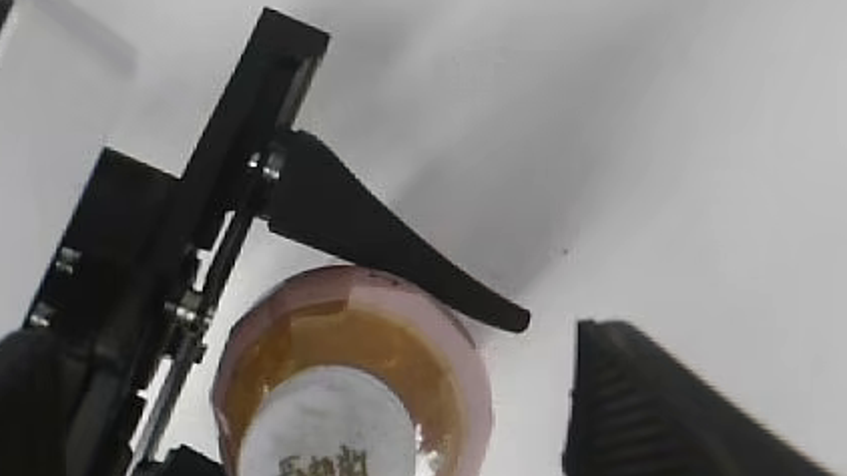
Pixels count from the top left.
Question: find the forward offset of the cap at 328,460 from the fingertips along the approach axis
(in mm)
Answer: Around 30 mm to go.

